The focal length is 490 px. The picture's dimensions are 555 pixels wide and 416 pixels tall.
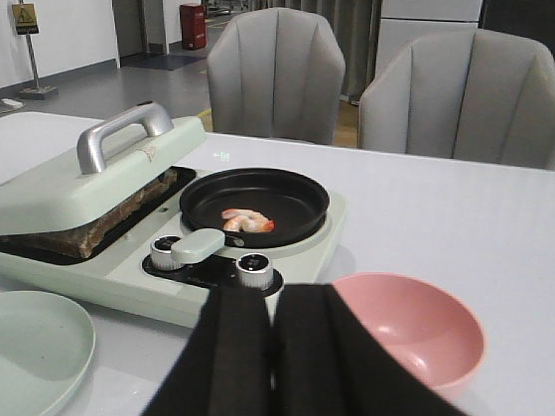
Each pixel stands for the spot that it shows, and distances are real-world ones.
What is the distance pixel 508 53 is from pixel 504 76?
0.058m

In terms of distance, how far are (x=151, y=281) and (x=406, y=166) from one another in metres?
0.545

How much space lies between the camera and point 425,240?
0.618 meters

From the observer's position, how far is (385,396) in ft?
0.240

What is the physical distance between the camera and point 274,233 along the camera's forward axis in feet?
1.545

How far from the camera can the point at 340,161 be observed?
852 mm

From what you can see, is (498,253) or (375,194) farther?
(375,194)

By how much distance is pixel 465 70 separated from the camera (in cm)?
124.6

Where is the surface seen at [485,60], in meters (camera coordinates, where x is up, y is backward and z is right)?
(0.365, -1.219, 0.511)

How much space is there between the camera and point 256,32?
68.32 inches

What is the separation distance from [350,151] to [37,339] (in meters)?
0.619

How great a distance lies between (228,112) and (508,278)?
1.347 m

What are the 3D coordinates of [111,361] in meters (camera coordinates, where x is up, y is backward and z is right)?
(-0.131, -0.420, -0.141)

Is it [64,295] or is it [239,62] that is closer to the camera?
[64,295]

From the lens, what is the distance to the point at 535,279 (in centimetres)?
55.2

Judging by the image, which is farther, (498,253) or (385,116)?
(385,116)

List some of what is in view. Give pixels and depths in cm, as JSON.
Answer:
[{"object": "black round pan", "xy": [254, 204], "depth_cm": 57.0}, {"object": "shrimp", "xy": [248, 222], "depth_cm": 50.1}]

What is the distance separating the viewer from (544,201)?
72.2 cm
